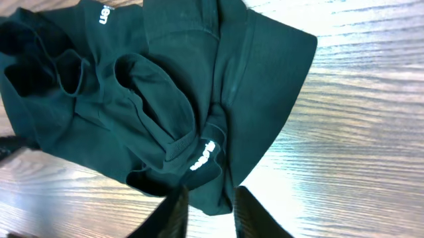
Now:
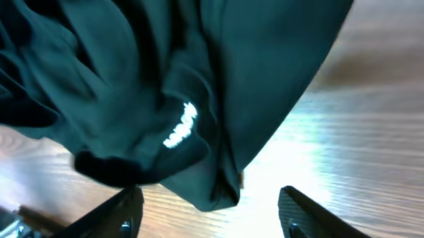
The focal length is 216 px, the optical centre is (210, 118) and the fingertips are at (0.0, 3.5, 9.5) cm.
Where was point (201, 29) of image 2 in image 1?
[221, 105]
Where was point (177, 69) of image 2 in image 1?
[209, 126]
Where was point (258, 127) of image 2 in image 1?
[249, 159]
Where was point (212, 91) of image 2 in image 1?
[226, 137]
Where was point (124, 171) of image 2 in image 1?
[159, 185]
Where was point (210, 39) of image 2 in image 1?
[226, 111]
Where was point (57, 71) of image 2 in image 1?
[121, 116]
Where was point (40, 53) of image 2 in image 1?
[108, 105]
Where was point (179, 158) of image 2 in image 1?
[198, 177]
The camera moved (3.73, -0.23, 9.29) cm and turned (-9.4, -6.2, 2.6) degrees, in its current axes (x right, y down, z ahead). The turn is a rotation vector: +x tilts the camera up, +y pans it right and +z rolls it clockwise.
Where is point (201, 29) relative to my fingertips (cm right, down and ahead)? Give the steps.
Match in image 1: (221, 105)
Lens distortion: small
Without the rotation = (221, 105) rotated by (9.4, 6.2, -2.6) degrees = (244, 67)
Parallax in x = 244 - 201 = 43 px
Pixels from centre = 244 - 210 = 34 px
Depth = (focal length · move right - pixels from centre · move ahead) / parallax = (216 · 3.73 - 34 · 9.29) / 43 = (805.68 - 315.86) / 43 = 489.82 / 43 = 11.4 cm
Right of the camera = (x - centre x) · depth / focal length = (201 - 210) · 11.4 / 216 = -0.5 cm
Down from the camera = (y - centre y) · depth / focal length = (29 - 118) · 11.4 / 216 = -4.7 cm
From the fingertips = (right, down, depth) - fingertips = (-0.5, -4.7, 11.4) - (0.0, 3.5, 9.5) = (-0.5, -8.2, 1.9) cm
Is that point where the fingertips would close? no
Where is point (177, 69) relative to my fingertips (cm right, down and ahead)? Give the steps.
Match in image 1: (209, 126)
Lens distortion: small
Without the rotation = (209, 126) rotated by (9.4, 6.2, -2.6) degrees = (232, 90)
Parallax in x = 232 - 177 = 55 px
Pixels from centre = 232 - 210 = 22 px
Depth = (focal length · move right - pixels from centre · move ahead) / parallax = (216 · 3.73 - 22 · 9.29) / 55 = (805.68 - 204.38) / 55 = 601.3 / 55 = 10.9 cm
Right of the camera = (x - centre x) · depth / focal length = (177 - 210) · 10.9 / 216 = -1.7 cm
Down from the camera = (y - centre y) · depth / focal length = (69 - 118) · 10.9 / 216 = -2.5 cm
From the fingertips = (right, down, depth) - fingertips = (-1.7, -2.5, 10.9) - (0.0, 3.5, 9.5) = (-1.7, -6.0, 1.4) cm
Is that point where the fingertips would close? no
